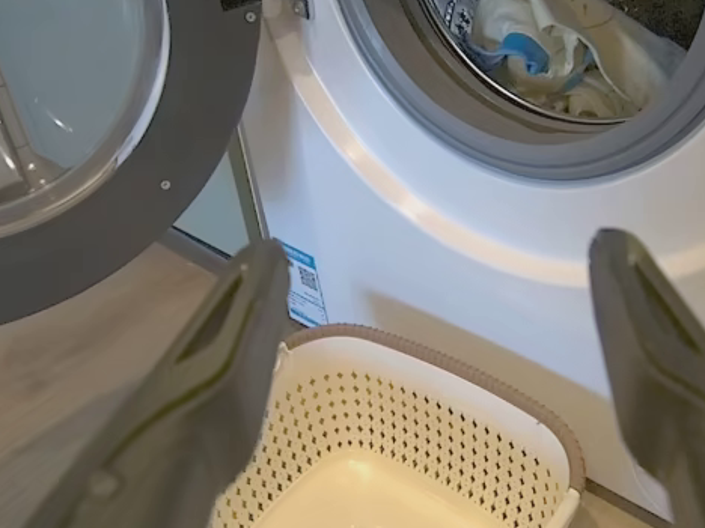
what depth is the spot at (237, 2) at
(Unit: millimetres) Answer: 556
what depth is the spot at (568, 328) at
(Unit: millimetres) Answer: 563
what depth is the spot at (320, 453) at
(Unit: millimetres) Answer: 734
